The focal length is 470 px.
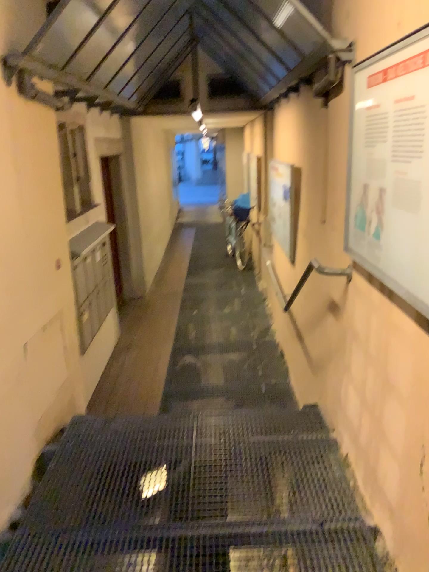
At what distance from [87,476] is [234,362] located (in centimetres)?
245

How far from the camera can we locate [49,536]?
214cm

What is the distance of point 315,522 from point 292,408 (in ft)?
3.47

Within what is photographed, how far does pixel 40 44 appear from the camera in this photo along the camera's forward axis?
2488 millimetres

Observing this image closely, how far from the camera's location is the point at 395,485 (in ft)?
6.29

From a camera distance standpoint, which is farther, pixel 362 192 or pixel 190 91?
pixel 190 91

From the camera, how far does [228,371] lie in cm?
467

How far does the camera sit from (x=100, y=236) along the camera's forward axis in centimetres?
468

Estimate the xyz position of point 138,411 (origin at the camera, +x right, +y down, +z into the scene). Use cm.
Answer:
(-65, 113, 408)

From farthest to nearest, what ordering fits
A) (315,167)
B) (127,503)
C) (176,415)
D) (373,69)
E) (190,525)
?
1. (315,167)
2. (176,415)
3. (127,503)
4. (190,525)
5. (373,69)

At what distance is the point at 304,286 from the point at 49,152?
83.3 inches

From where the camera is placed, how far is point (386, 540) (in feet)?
6.64

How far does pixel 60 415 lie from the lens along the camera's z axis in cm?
314

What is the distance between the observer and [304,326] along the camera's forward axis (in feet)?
12.8

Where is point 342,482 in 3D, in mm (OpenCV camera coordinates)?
(649, 1026, 2393)

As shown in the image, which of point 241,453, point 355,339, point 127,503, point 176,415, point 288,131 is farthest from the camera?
point 288,131

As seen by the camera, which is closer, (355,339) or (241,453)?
(355,339)

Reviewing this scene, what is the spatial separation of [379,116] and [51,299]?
212cm

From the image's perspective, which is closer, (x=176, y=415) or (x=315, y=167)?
(x=176, y=415)

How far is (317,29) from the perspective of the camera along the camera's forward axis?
265 cm

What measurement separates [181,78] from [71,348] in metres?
2.98

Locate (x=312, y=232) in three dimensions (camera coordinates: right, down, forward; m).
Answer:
(0.75, -0.36, 3.59)

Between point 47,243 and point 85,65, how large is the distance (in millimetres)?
1234
